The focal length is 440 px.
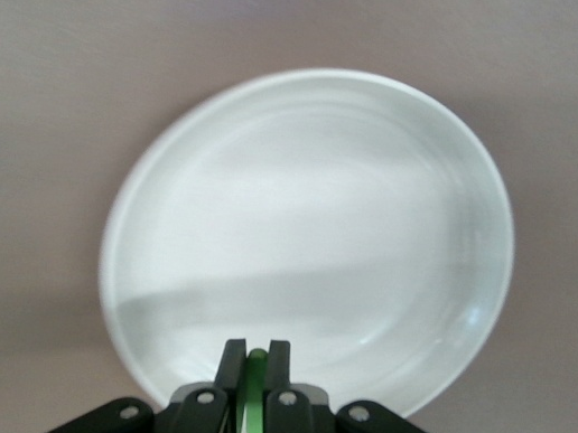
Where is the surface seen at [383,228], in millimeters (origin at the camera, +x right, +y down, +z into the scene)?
(49, 6, 225)

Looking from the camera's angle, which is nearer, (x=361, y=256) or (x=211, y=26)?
(x=211, y=26)

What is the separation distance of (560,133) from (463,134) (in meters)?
0.073

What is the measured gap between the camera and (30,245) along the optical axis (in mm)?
206

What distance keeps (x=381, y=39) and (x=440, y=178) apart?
72mm

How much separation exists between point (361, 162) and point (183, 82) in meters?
0.091

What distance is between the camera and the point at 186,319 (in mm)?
222

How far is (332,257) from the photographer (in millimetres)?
226

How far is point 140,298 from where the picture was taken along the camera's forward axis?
8.16 inches

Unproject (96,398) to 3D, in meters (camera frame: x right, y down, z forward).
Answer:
(-0.105, 0.100, 0.237)

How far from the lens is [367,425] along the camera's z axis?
105mm

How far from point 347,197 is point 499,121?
0.287 ft

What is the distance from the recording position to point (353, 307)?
23.7 cm

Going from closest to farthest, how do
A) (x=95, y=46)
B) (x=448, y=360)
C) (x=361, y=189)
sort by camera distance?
(x=95, y=46) → (x=361, y=189) → (x=448, y=360)

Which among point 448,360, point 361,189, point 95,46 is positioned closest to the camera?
point 95,46

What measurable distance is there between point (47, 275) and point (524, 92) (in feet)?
0.838

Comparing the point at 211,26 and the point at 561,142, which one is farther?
the point at 561,142

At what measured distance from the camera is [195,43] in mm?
189

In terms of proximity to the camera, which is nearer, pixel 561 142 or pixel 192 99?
pixel 192 99

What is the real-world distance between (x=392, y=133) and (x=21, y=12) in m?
0.168

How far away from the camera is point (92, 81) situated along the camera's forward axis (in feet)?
0.617

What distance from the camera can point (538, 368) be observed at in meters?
0.273

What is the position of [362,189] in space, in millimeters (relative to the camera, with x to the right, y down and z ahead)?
(37, -13, 217)
